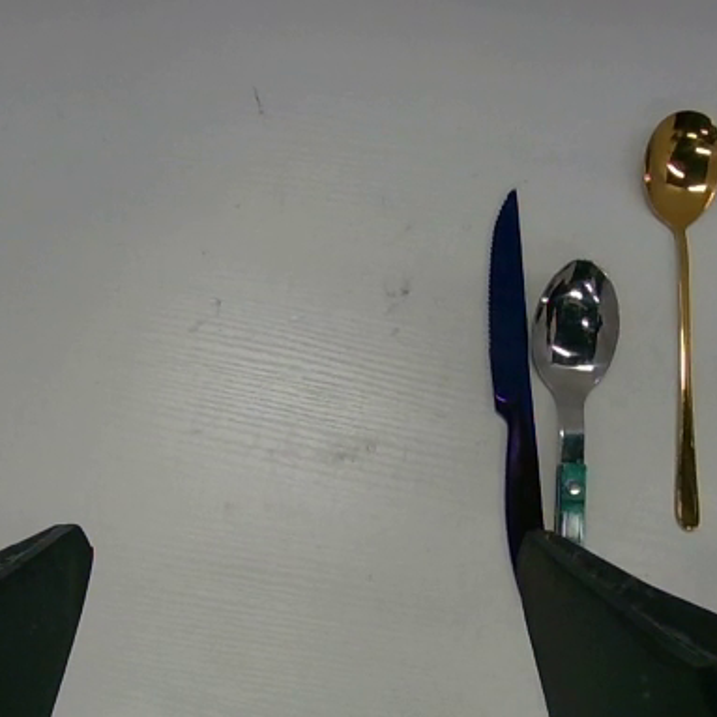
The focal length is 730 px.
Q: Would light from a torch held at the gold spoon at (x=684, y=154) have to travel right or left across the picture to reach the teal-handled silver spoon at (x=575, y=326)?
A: Left.
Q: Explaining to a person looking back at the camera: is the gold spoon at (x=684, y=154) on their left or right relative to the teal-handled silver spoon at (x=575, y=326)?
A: Left.
